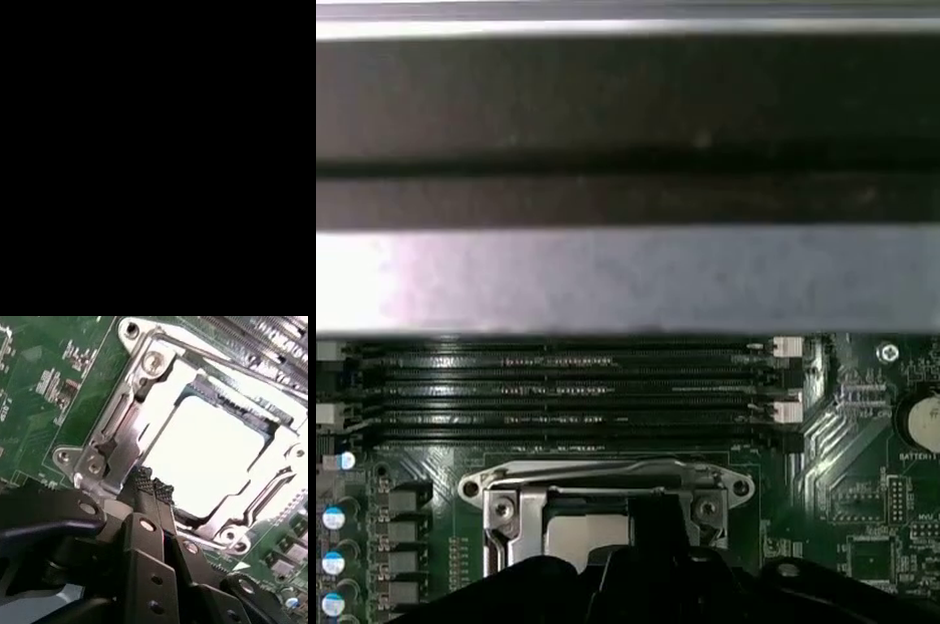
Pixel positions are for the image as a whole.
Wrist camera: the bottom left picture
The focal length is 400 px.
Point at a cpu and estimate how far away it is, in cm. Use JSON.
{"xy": [205, 452], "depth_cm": 15.8}
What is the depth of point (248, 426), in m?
0.152
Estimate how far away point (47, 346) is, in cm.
14.5
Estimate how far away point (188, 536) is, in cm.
18.4
